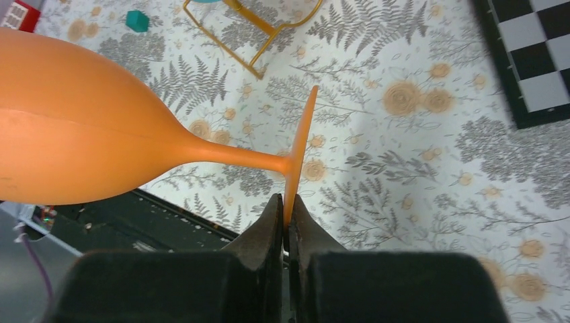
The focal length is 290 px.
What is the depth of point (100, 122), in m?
0.111
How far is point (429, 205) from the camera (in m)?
0.335
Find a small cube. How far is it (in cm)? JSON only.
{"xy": [137, 19], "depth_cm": 48.2}
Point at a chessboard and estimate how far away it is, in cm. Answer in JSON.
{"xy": [525, 25], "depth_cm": 31.4}
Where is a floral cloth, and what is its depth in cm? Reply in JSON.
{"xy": [426, 178], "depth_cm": 34.0}
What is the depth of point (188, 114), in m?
0.451
